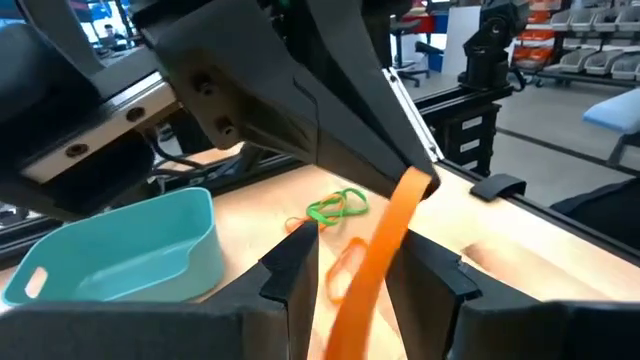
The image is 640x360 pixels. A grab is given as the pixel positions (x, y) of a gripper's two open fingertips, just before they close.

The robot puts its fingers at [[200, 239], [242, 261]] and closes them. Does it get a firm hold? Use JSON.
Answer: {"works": true}

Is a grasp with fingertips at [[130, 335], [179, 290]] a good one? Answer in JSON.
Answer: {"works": false, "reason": "slips"}

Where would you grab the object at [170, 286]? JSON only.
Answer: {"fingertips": [[164, 269], [215, 293]]}

